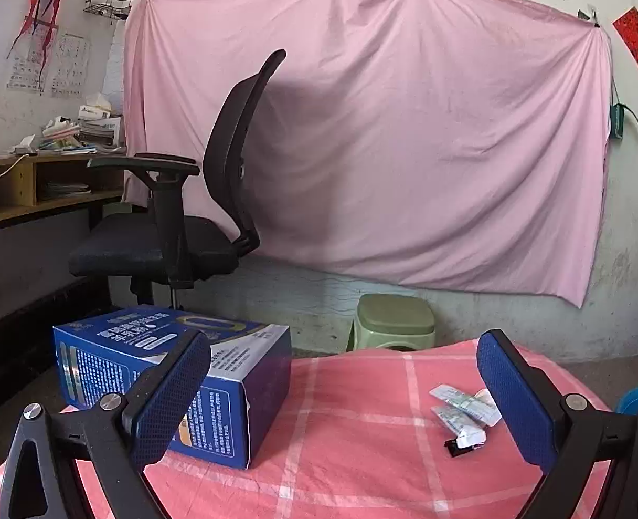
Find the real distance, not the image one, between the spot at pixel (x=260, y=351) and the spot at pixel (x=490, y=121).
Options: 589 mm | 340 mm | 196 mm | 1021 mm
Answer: 1021 mm
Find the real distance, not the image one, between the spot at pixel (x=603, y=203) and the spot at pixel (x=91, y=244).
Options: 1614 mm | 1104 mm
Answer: 1614 mm
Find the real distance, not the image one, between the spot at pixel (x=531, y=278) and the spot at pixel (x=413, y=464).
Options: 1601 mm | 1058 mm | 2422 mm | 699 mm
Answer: 1058 mm
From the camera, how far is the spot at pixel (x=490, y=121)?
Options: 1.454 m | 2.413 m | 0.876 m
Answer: 0.876 m
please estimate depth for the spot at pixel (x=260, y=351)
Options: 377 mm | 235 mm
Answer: 235 mm
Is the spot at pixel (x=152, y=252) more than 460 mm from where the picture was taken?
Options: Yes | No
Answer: Yes
